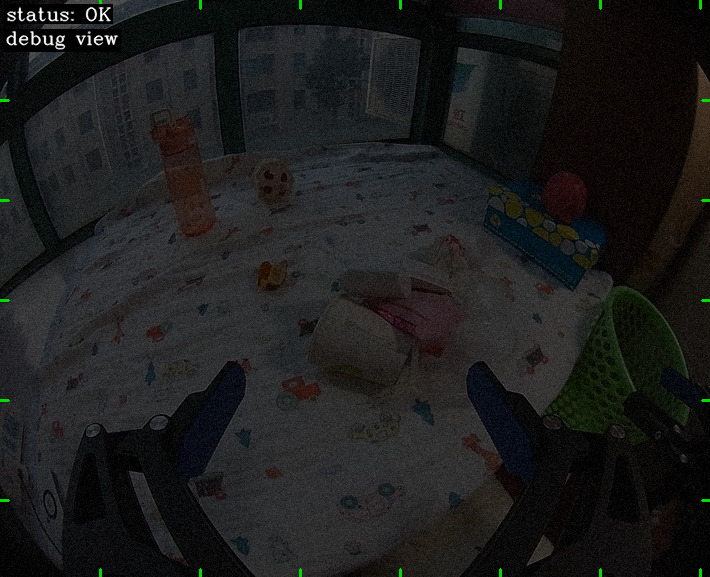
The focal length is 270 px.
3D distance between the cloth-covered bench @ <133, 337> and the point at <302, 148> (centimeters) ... 61
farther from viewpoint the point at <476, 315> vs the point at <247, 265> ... point at <247, 265>
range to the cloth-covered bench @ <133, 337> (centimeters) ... 27
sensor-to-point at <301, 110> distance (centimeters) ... 61
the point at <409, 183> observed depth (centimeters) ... 60
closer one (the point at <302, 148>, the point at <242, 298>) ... point at <242, 298>
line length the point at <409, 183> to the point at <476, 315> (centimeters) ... 39
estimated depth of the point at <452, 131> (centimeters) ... 98
